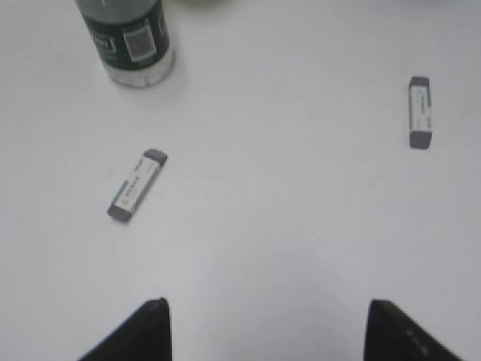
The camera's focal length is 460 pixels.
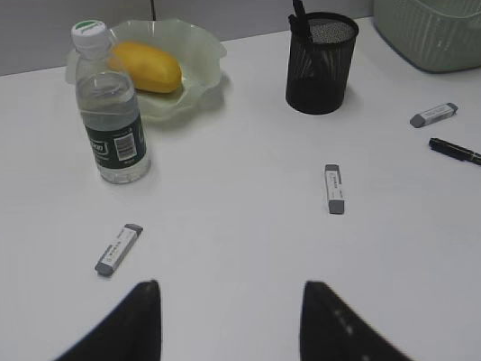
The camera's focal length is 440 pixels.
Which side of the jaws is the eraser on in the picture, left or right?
right
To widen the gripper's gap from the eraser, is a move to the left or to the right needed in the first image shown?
right
